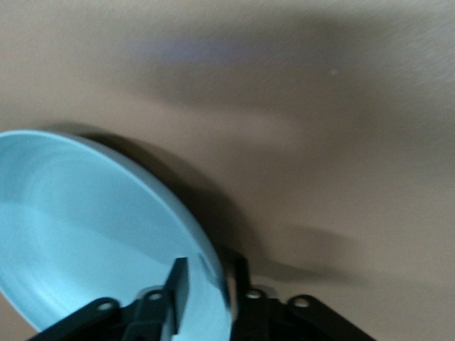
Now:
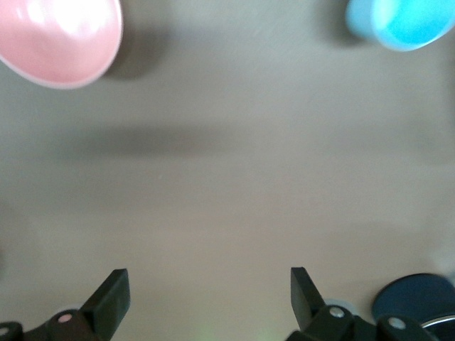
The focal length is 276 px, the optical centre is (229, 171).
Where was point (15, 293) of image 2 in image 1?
out of view
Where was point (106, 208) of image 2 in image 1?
out of view
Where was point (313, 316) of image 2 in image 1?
on the gripper
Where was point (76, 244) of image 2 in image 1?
out of view
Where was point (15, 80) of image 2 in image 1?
out of view
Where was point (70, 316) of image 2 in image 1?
on the gripper
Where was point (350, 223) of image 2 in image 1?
out of view
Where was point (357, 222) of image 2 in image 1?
out of view
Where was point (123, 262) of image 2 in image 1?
out of view
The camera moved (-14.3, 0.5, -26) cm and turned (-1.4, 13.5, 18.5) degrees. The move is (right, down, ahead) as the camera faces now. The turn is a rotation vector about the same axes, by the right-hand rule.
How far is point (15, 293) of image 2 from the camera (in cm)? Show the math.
Match in image 1: out of view, so can't triangulate
Depth by eye ≈ 49.3 cm
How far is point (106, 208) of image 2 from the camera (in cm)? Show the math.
Match in image 1: out of view, so can't triangulate
Depth by eye ≈ 41.7 cm
